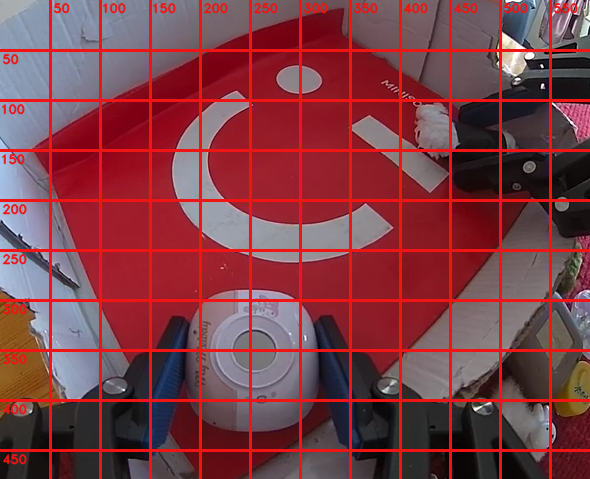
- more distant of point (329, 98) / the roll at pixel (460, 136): Point (329, 98)
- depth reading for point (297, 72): 0.21 metres
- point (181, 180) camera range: 0.17 metres
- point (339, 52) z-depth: 0.23 metres
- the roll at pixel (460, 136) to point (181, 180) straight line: 0.16 metres
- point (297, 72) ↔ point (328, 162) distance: 0.08 metres
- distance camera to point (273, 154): 0.18 metres
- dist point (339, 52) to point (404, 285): 0.19 metres
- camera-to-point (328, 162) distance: 0.18 metres
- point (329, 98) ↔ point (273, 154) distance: 0.06 metres
